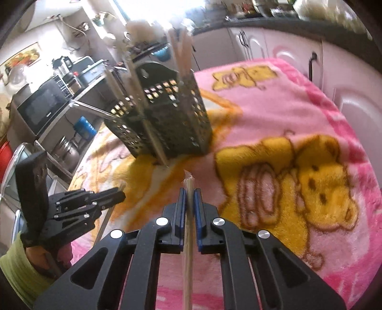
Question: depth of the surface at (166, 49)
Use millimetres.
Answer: 1076 millimetres from the camera.

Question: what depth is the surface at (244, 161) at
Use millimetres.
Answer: Around 194 millimetres.

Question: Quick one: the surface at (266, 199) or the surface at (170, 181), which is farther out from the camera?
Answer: The surface at (170, 181) is further away.

